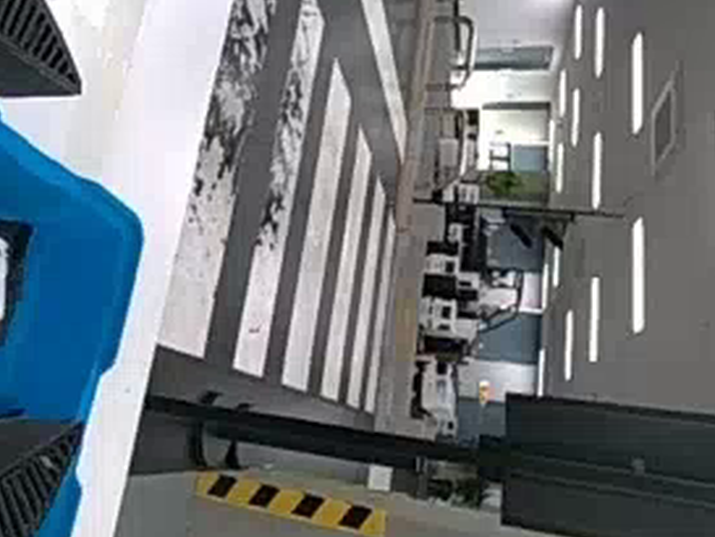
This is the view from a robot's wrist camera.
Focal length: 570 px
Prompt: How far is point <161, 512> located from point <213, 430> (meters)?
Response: 0.41 meters

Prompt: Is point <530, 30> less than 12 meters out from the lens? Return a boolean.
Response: true

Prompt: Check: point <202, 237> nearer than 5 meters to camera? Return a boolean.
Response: true

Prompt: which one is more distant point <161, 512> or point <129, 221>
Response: point <161, 512>

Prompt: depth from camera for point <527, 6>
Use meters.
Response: 8.84 meters

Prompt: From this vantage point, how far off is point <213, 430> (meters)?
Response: 2.39 meters

